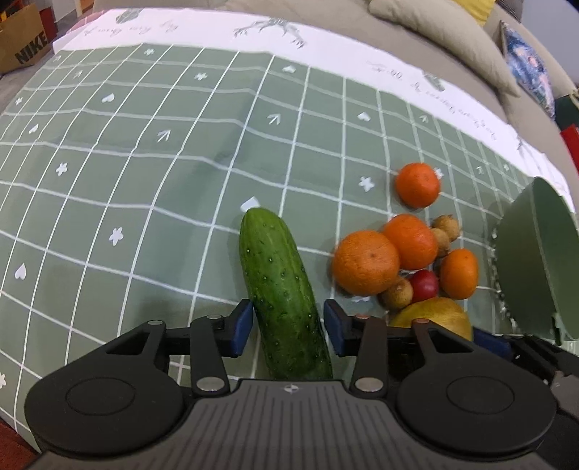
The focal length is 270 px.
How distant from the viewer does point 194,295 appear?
16.6cm

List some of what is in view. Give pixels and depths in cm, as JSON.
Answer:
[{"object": "cloth", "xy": [145, 181], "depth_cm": 18.5}, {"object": "cucumber", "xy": [279, 286], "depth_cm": 14.8}]

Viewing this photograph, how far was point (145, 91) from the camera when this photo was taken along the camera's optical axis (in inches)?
8.66

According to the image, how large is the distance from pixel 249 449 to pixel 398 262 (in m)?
0.161

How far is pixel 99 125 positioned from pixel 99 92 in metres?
0.062

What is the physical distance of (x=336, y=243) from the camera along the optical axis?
204 millimetres

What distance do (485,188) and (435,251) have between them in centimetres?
19.2

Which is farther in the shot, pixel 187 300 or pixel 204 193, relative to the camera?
pixel 204 193

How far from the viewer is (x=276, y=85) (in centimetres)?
25.8

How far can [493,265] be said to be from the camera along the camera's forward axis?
0.782ft

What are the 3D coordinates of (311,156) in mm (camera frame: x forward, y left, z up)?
(229, -17, 75)

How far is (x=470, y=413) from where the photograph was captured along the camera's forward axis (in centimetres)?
4.1

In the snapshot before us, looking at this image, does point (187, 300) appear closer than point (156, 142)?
Yes

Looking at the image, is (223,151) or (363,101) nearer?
(223,151)

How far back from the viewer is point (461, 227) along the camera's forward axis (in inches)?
9.63

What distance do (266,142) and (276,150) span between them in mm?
12

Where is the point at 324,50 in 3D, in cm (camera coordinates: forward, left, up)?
(31.3, -4.6, 27.2)

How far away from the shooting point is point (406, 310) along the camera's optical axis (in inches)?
6.20
